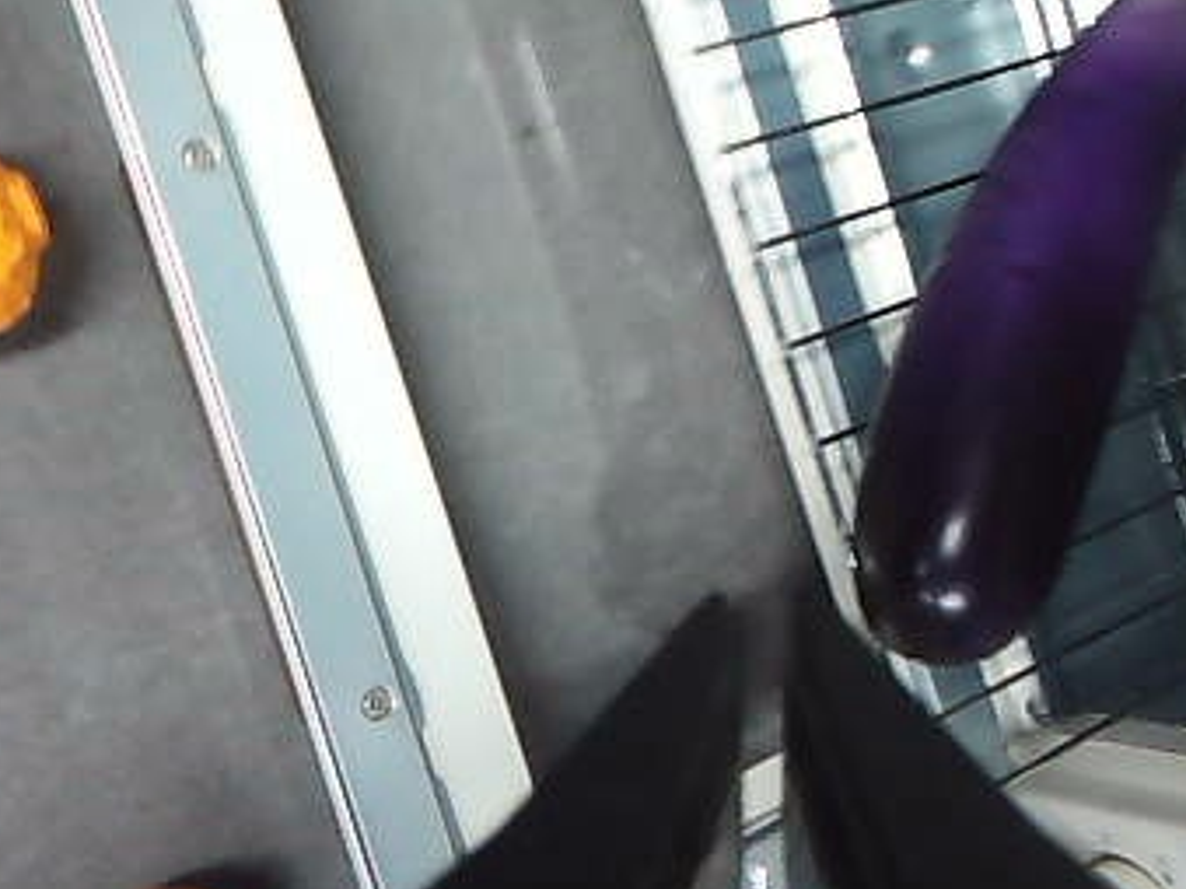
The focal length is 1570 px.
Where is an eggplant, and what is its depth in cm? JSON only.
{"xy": [1044, 351], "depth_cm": 33.3}
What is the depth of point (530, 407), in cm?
40.2
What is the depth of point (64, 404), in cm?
34.9
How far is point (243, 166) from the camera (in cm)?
32.1
